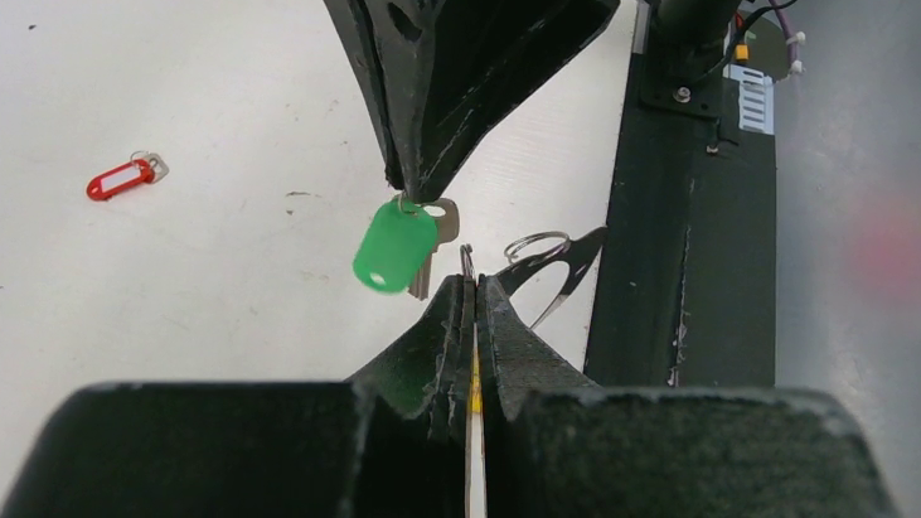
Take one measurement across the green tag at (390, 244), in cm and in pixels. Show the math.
Real span ≈ 2.0 cm
Endpoints: (367, 233), (423, 261)
Span in the image = sqrt((423 - 367)^2 + (261 - 233)^2) = 63 px
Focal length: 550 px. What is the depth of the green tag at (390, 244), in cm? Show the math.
Depth = focal length * real span / span in the image = 550 * 2.0 / 63 = 17.5 cm
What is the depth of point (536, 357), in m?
0.088
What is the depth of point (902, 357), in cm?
37.5
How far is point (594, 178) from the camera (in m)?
0.430
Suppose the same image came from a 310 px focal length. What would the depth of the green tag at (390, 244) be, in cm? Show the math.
Depth = focal length * real span / span in the image = 310 * 2.0 / 63 = 9.8 cm
